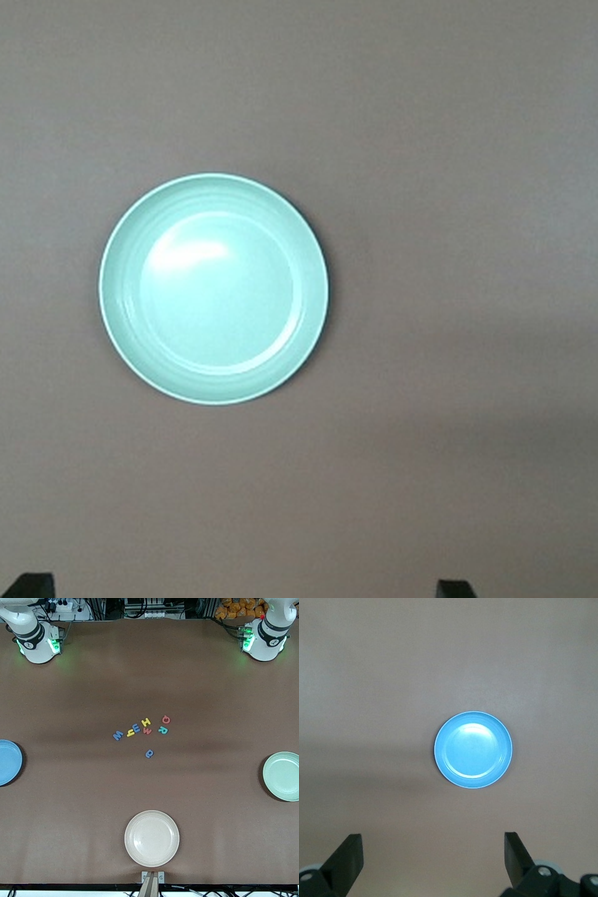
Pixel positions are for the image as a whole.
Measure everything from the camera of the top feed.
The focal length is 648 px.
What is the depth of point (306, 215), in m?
0.57
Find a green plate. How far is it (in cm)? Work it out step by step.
Pixel: (214, 287)
Edges: (214, 173), (214, 405)
Apparent size = 405 - 173 = 232 px
Physical size ≈ 20.1 cm
Distance from the camera = focal length * physical size / apparent size = 648 * 20.1 / 232 = 56.1 cm
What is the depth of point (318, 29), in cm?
54.8
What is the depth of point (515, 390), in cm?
59.1
